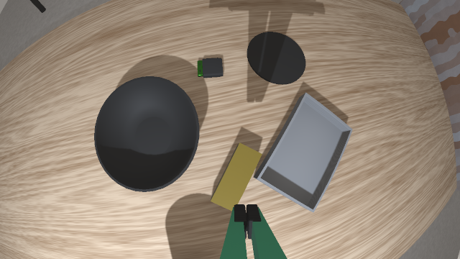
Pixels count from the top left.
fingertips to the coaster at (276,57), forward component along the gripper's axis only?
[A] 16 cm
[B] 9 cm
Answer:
A
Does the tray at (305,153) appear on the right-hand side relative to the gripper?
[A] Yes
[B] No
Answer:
A
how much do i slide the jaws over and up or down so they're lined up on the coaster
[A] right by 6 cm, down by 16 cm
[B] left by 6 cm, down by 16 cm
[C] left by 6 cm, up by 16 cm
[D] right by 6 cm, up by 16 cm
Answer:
D
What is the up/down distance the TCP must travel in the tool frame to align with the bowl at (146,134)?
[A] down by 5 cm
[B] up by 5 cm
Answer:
B
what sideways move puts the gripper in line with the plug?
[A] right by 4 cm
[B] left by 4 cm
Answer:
B
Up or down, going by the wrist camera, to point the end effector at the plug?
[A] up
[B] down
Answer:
A
